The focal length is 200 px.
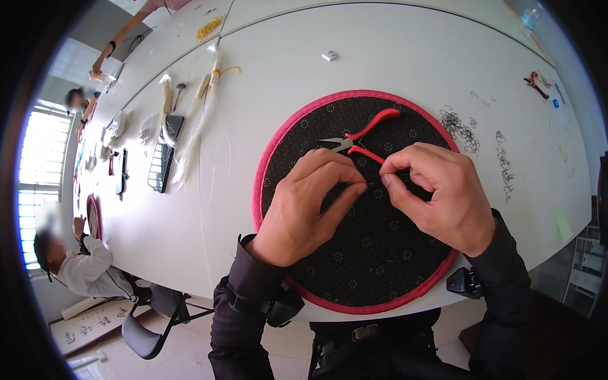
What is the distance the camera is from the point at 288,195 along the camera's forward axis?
0.527ft

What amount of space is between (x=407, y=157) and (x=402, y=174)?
0.112 ft

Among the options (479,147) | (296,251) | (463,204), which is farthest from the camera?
(479,147)

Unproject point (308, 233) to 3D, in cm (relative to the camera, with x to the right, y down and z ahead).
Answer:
(0.4, 3.9, 17.1)

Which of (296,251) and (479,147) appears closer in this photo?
(296,251)

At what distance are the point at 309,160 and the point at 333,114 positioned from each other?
104mm

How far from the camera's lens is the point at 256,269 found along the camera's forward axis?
0.184m

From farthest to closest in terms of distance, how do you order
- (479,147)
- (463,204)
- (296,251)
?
(479,147), (296,251), (463,204)

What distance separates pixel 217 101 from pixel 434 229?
1.226 feet

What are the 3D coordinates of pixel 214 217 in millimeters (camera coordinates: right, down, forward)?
(-149, 43, 296)

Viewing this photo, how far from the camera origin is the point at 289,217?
160 millimetres

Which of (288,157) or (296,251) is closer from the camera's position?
(296,251)

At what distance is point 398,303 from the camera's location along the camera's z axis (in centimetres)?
20.4

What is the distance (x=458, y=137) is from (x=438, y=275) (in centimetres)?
19.9

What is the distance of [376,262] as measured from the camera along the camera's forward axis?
0.721 feet

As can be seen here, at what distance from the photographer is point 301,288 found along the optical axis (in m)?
0.236

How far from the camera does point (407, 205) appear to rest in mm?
155

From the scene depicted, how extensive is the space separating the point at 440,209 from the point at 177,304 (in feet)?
3.968

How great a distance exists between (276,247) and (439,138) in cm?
24.2

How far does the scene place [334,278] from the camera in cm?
22.9

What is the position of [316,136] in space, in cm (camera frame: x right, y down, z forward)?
(1.5, -7.1, 24.9)

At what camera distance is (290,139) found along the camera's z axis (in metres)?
0.256

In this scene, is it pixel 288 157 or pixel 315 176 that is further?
pixel 288 157
